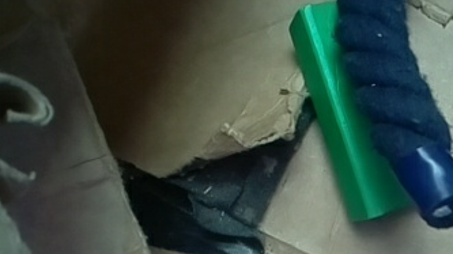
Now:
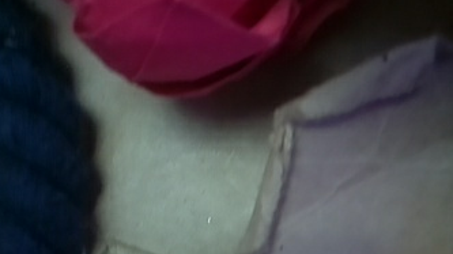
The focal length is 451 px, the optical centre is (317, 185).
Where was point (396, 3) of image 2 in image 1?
out of view
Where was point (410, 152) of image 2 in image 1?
out of view
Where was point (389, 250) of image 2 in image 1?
out of view
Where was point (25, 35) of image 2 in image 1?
out of view
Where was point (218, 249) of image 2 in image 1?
out of view
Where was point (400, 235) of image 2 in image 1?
out of view
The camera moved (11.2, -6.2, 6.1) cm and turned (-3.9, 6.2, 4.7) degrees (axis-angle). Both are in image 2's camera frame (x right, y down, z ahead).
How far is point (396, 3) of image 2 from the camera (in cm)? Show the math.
In image 1: out of view, so can't triangulate
Estimated depth ≈ 9.4 cm
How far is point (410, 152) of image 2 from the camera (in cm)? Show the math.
In image 1: out of view, so can't triangulate
Estimated depth ≈ 9.2 cm
